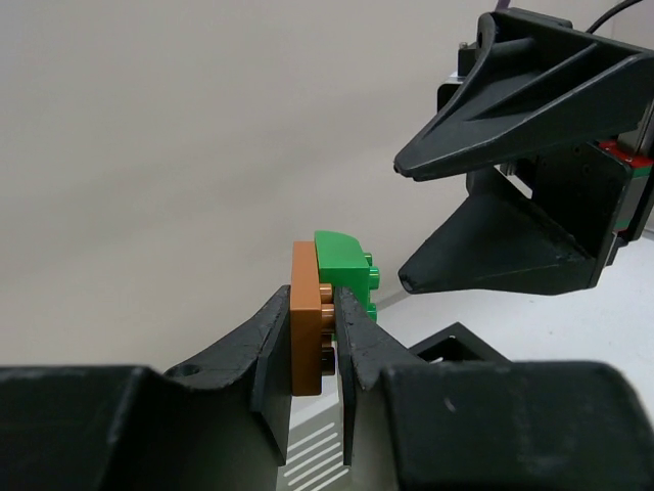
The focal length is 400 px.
Query: Is it the case that pixel column 576, row 315 lies farther from the camera than pixel column 249, row 97?
A. No
B. Yes
Result: B
Query: What is the Euclidean distance between pixel column 125, row 85 and pixel column 249, row 97?
A. 6.9 centimetres
B. 11.6 centimetres
Result: B
Query: distance from camera to pixel column 125, row 85?
A. 36.2 centimetres
B. 16.6 centimetres
Result: A
Query: What's the z-distance of pixel column 592, row 236 from the camera?
A. 8.3 centimetres
B. 31.6 centimetres
C. 61.4 centimetres
D. 16.2 centimetres
Result: D
Query: Quick check: how far is pixel column 592, row 236 from pixel column 149, row 364?
A. 49.1 centimetres
B. 106.2 centimetres
Result: A
Query: How far does the camera sit from pixel column 388, row 113?
A. 107.2 centimetres
B. 49.3 centimetres
Result: B
Query: Estimate the camera's range to pixel column 197, row 201.
A. 78.4 centimetres
B. 43.4 centimetres
Result: B
